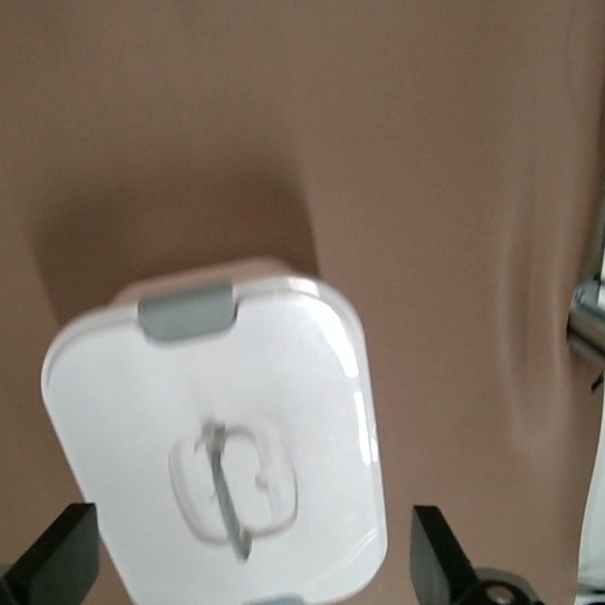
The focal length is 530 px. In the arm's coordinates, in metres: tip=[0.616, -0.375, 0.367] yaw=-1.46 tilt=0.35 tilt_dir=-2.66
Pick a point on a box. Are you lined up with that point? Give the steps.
Box: at (160, 397)
Going straight down, the gripper lands at: (229, 302)
Gap right in the image ≈ -0.053 m
Gap up in the image ≈ -0.071 m
Image right, in the arm's axes = (cos(yaw), sin(yaw)) = (cos(-1.46), sin(-1.46)) = (0.111, -0.994)
Image up, in the arm's axes = (-sin(yaw), cos(yaw)) = (0.994, 0.111)
Move = gap right × image right + gap up × image up = -0.053 × (0.111, -0.994) + (-0.071) × (0.994, 0.111) = (-0.076, 0.045) m
New position = tip + move = (0.616, -0.375) + (-0.076, 0.045) = (0.540, -0.330) m
Length of the move = √((-0.076)² + 0.045²) = 0.088 m
Lined up (within 0.02 m)? 0.088 ≥ 0.02, so no
